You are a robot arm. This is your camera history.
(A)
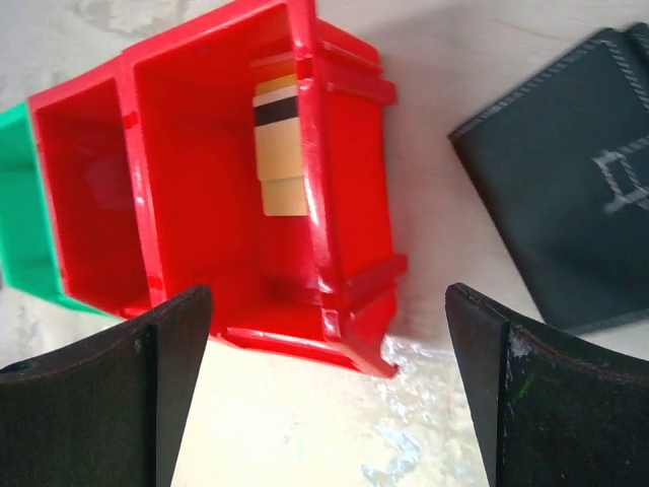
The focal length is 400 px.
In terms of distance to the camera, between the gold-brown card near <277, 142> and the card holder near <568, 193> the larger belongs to the gold-brown card.
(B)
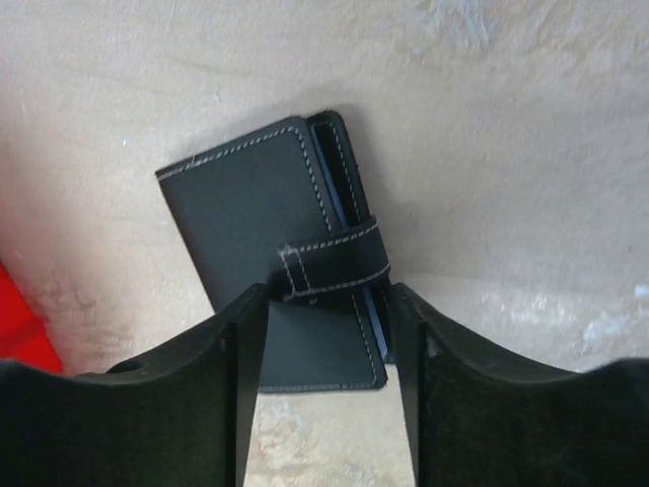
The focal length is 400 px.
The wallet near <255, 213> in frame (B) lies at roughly 15 cm from the camera.
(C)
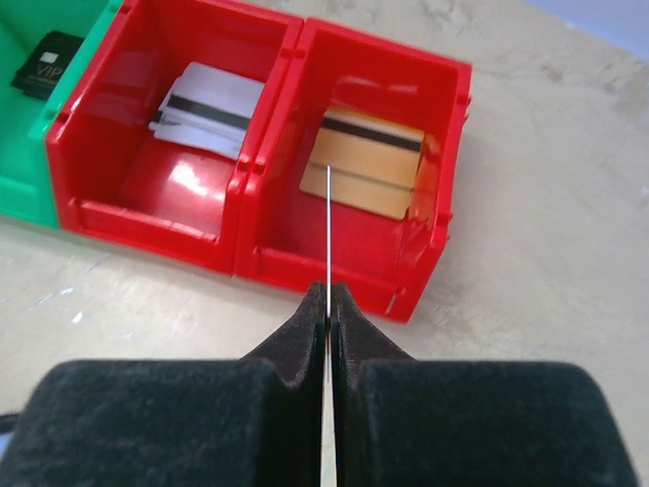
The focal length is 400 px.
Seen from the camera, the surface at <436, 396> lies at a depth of 3 cm.
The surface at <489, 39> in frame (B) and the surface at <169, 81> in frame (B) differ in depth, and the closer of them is the surface at <489, 39> in frame (B).
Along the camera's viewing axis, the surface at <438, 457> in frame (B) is 8 cm out.
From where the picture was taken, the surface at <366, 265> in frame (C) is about 30 cm away.
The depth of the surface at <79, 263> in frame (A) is 28 cm.
